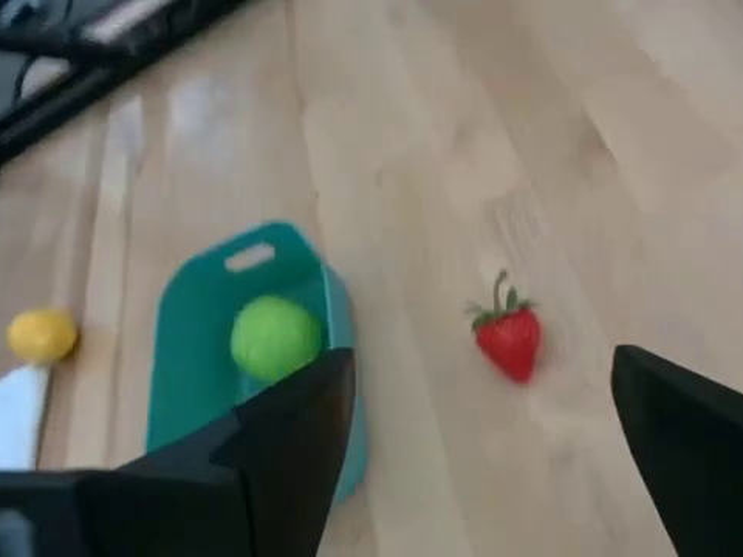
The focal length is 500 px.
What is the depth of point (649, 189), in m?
0.262
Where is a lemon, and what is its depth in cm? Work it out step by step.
Pixel: (41, 333)
Endpoints: (41, 310), (41, 362)
Size in pixels = 362 - 310 = 52 px
Actual size ~ 4.1 cm
Distance = focal length * actual size / size in pixels = 500 * 4.1 / 52 = 39.4 cm
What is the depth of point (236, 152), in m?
0.426
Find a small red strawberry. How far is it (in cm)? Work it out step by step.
Pixel: (505, 325)
Endpoints: (483, 351), (533, 311)
Size in pixels = sqrt((533 - 483)**2 + (351 - 311)**2) = 64 px
Actual size ~ 3.1 cm
Distance = focal length * actual size / size in pixels = 500 * 3.1 / 64 = 24.2 cm
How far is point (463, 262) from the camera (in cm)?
29.0
